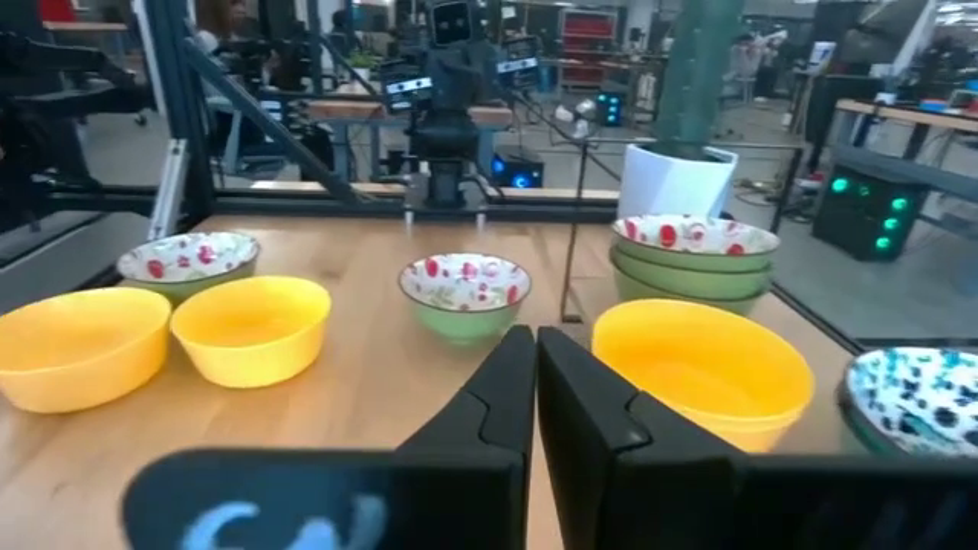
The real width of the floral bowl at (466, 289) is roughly 11 centimetres.
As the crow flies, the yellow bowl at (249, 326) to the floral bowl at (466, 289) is 21 centimetres.
